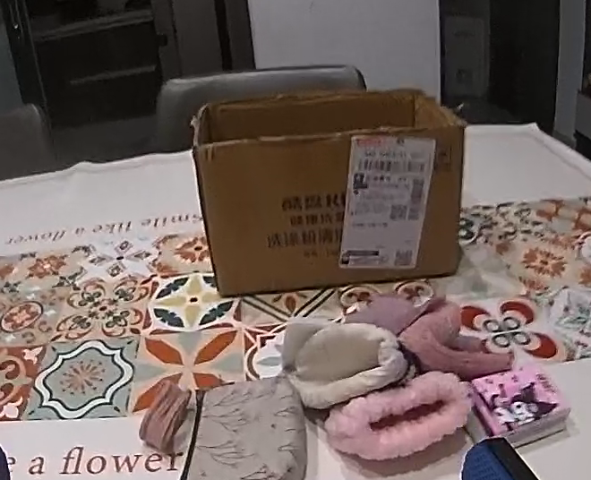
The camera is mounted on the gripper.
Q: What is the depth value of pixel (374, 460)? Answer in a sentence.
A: Relative to the camera, pixel (374, 460) sits at a depth of 34.1cm.
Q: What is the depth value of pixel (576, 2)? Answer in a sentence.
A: Relative to the camera, pixel (576, 2) sits at a depth of 239.9cm.
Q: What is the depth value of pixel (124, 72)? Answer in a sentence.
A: Relative to the camera, pixel (124, 72) sits at a depth of 335.0cm.
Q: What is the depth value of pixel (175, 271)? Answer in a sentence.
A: Relative to the camera, pixel (175, 271) sits at a depth of 56.5cm.
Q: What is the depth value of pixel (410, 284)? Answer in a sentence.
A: Relative to the camera, pixel (410, 284) sits at a depth of 51.6cm.
